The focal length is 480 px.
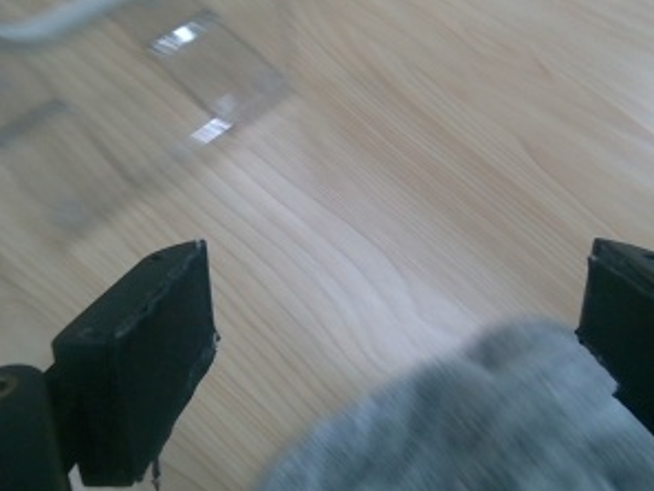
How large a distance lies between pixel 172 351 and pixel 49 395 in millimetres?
20

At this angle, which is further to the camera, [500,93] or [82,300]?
[500,93]

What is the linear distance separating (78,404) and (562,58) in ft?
0.973

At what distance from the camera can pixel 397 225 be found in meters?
0.229

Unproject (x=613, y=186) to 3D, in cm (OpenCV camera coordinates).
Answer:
(14.5, -3.0, 23.3)

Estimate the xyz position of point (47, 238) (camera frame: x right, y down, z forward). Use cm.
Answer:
(-13.3, -0.3, 23.4)

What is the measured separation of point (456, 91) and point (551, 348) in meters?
0.149

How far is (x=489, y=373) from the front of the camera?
0.190 metres

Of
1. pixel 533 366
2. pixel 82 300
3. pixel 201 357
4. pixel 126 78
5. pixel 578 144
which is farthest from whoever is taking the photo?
pixel 126 78

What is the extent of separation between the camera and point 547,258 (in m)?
0.218

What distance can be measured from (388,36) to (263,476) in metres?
0.242

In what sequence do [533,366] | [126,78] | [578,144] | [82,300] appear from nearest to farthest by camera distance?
[533,366]
[82,300]
[578,144]
[126,78]

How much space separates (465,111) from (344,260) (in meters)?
0.110

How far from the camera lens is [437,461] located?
0.590 ft

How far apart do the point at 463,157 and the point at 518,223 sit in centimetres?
4.5

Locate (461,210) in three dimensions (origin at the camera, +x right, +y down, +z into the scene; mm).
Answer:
(66, -17, 230)

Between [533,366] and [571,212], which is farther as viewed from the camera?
[571,212]

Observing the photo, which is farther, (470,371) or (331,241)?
(331,241)

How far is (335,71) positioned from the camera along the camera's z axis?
0.890 ft

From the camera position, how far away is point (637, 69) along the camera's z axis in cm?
26.4

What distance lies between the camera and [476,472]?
0.174m

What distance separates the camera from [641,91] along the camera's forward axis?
257 millimetres

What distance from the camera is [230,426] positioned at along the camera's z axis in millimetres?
195
